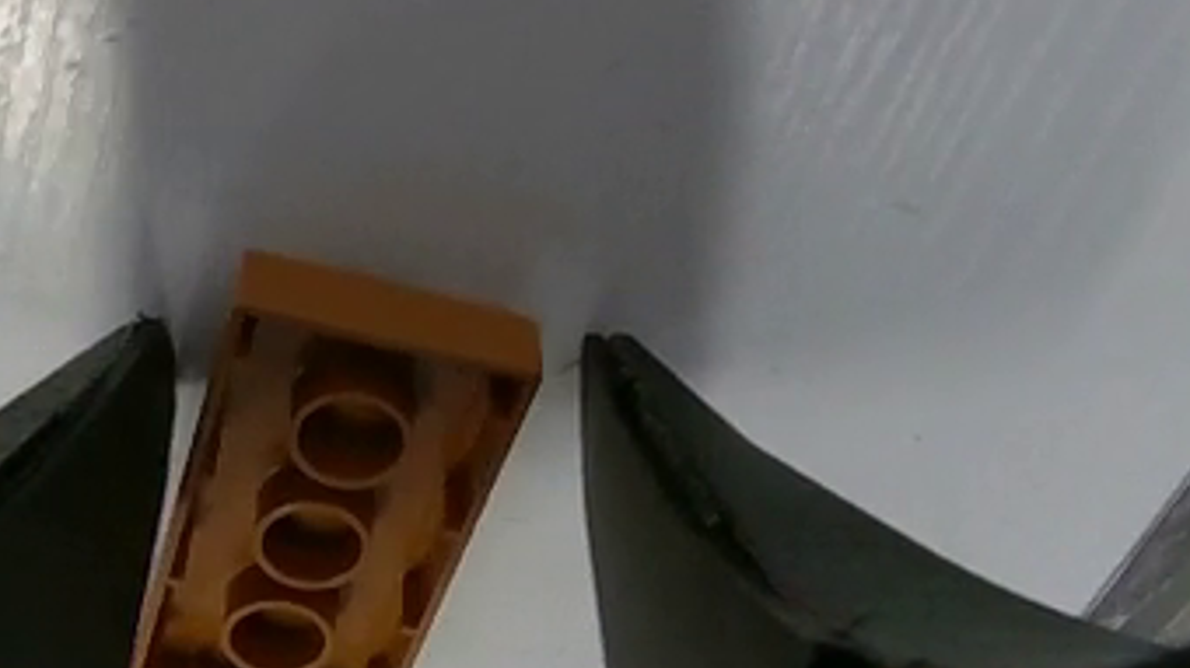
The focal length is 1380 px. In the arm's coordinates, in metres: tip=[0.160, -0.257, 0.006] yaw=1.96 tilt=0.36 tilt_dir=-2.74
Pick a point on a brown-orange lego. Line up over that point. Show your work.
Brown-orange lego: at (365, 400)
Going straight down, the gripper lands at: (371, 353)
Offset right in the picture ≈ -0.001 m
Offset up in the picture ≈ -0.002 m
Picture right, in the arm's axes = (cos(yaw), sin(yaw)) = (cos(1.96), sin(1.96)) = (-0.379, 0.925)
Picture up, in the arm's axes = (-sin(yaw), cos(yaw)) = (-0.925, -0.379)
Move = offset right · picture right + offset up · picture up = -0.001 · (-0.379, 0.925) + (-0.002) · (-0.925, -0.379) = (0.002, 0.000) m
Target = tip + move = (0.160, -0.257) + (0.002, 0.000) = (0.162, -0.257) m
Length of the move = √(0.002² + 0.000²) = 0.002 m
Lined up before the move (within 0.02 m)? 0.002 < 0.02, so yes
